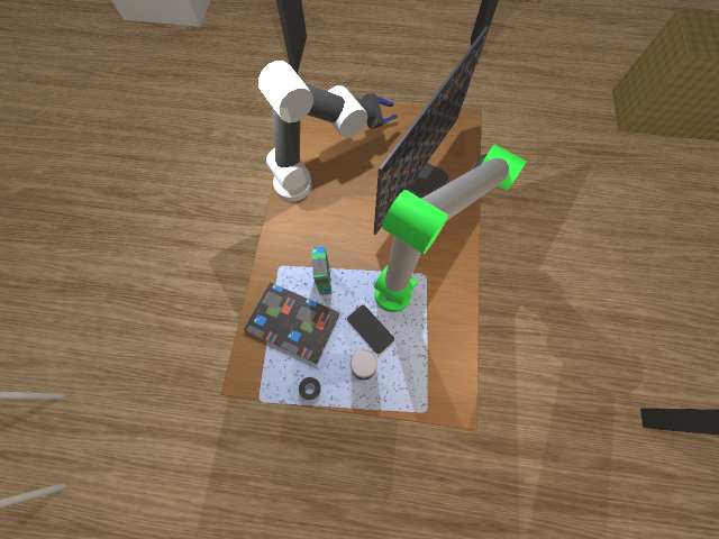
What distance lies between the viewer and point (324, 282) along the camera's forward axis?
3.395ft

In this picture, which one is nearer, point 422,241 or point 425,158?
point 422,241

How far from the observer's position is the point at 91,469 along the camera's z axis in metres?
1.57

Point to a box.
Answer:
(321, 270)

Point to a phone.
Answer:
(371,329)

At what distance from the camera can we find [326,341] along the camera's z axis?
1093 mm

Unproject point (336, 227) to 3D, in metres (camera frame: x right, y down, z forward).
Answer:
(-0.078, -0.143, 1.229)

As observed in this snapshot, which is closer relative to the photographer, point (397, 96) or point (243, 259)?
point (243, 259)

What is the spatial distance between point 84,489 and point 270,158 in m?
1.61

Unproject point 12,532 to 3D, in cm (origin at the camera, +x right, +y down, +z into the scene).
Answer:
(-142.6, 108.4, 148.7)

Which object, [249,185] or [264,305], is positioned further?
[249,185]

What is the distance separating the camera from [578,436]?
1607mm

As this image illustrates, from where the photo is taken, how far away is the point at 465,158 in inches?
52.19

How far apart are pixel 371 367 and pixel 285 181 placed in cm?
63.2

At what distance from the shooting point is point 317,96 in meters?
0.97

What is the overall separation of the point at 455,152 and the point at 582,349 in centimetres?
116.2

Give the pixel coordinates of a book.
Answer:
[292, 322]

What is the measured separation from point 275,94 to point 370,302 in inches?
25.02

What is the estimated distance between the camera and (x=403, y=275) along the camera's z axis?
88.2 cm

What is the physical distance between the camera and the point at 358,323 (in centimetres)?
110.4
